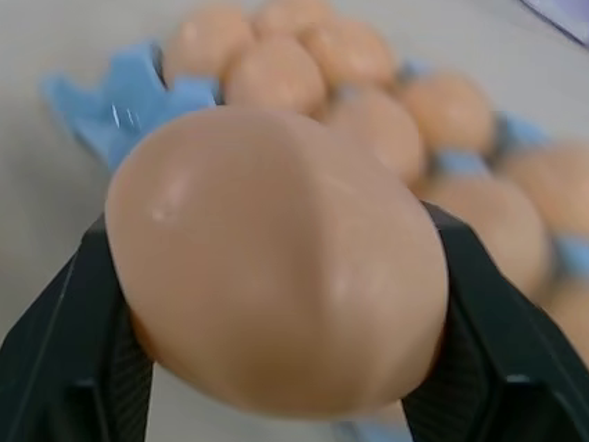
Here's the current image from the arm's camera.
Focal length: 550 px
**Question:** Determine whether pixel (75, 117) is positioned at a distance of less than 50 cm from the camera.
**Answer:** Yes

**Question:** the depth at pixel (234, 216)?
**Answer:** 7 cm

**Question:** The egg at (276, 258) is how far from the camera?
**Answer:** 6 cm

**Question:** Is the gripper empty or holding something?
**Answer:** Holding something

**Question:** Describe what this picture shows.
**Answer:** A black gripper holds a brown egg close to the camera, with more brown eggs in a blue carton on a pale surface behind it.

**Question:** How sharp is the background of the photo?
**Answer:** The background is blurry and lacks fine detail.

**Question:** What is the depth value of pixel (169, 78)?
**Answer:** 22 cm

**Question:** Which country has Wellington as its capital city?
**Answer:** Wellington is the capital of New Zealand.

